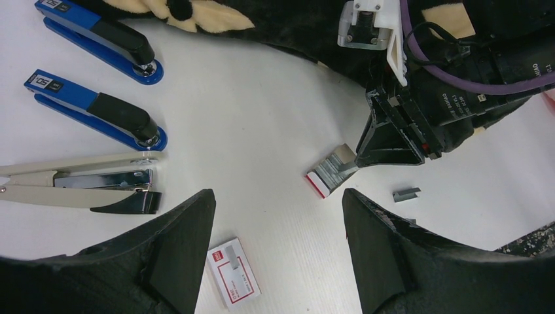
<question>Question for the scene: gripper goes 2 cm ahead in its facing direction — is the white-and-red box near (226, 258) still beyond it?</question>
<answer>Yes</answer>
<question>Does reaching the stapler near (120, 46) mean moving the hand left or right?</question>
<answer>Left</answer>
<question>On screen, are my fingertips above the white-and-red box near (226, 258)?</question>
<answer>Yes</answer>
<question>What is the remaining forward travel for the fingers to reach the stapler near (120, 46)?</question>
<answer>21.0 cm</answer>
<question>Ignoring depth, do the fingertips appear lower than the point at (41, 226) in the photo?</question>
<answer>No</answer>
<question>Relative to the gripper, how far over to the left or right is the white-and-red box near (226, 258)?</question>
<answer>Left 6.0 cm</answer>
